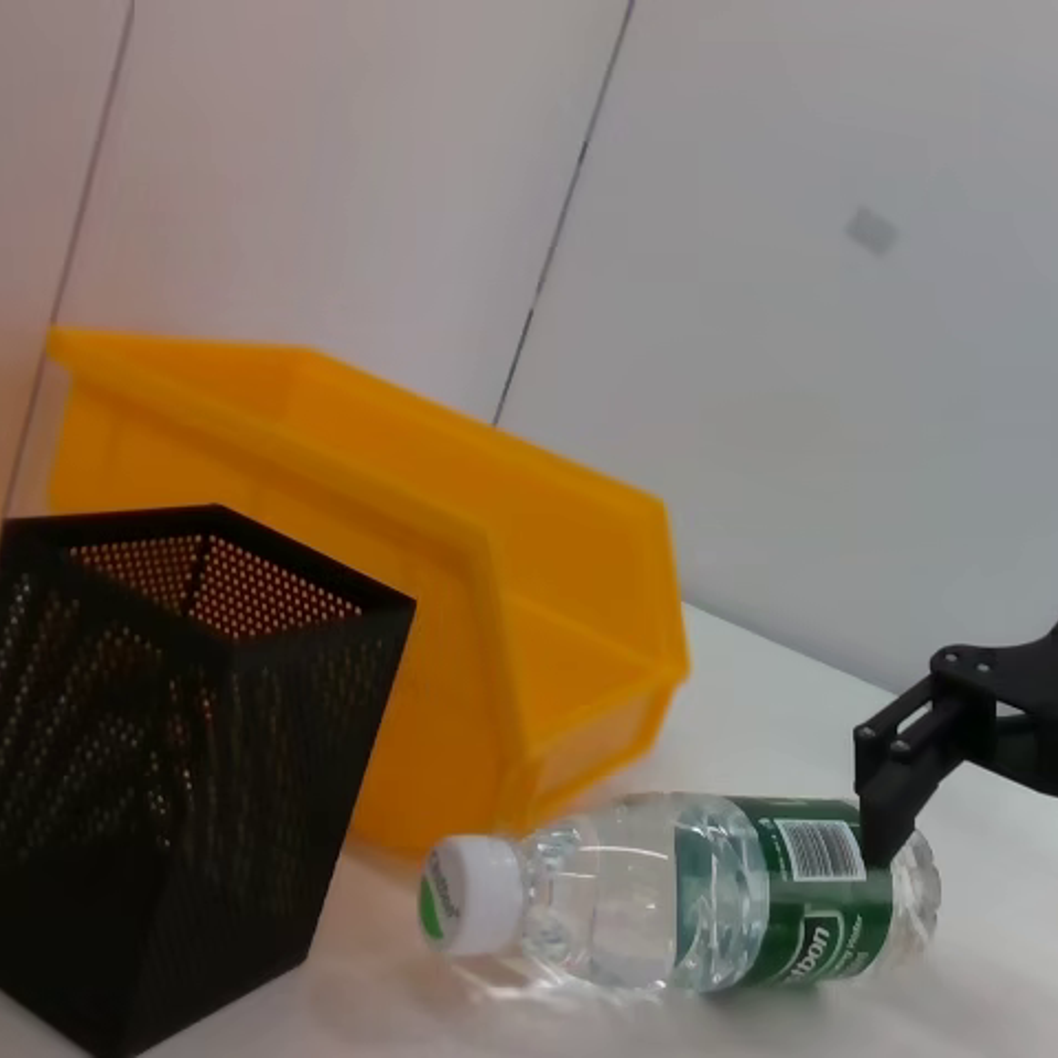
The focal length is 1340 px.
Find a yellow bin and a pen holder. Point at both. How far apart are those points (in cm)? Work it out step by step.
Yellow bin: pixel (545, 666), depth ≈ 53.5 cm
Pen holder: pixel (197, 666), depth ≈ 29.1 cm
Difference across the image ≈ 5.5 cm
Depth difference = 53.5 - 29.1 = 24.4 cm
Total distance = √(difference across the image² + depth difference²) = √(5.5² + 24.4²) = 25.0 cm
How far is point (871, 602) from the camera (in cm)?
83.5
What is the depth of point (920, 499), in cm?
82.0
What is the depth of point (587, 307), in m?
0.87
